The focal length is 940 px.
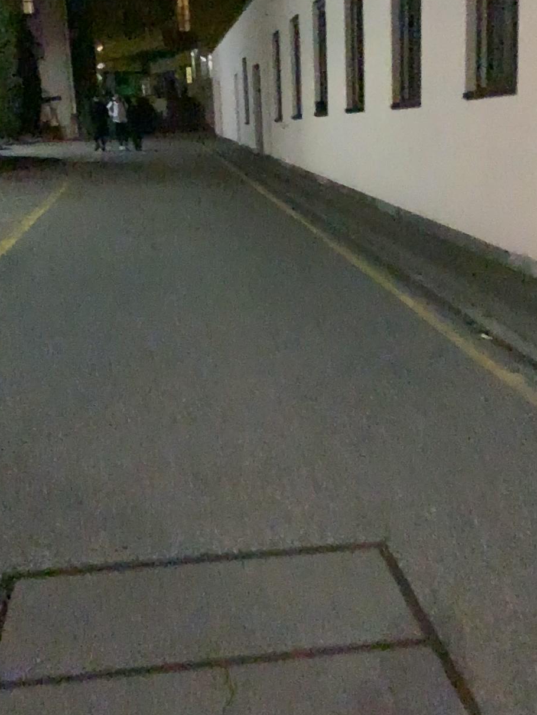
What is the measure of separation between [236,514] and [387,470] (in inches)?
26.7

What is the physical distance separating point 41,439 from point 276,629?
69.7 inches

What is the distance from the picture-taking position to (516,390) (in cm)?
454

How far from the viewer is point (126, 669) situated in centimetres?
238

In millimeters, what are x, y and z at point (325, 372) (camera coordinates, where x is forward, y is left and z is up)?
(4827, -292, -79)

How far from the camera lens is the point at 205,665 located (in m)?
2.40

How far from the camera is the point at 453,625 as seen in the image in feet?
8.36

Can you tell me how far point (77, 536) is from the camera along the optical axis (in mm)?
3103

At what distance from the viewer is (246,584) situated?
2.78 meters

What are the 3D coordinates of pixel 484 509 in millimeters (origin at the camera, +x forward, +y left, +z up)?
(3247, -746, -527)

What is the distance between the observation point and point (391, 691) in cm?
228

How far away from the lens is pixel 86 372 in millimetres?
4883

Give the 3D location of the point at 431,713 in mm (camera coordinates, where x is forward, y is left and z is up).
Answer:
(2189, -379, -826)

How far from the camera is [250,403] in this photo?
14.4 ft
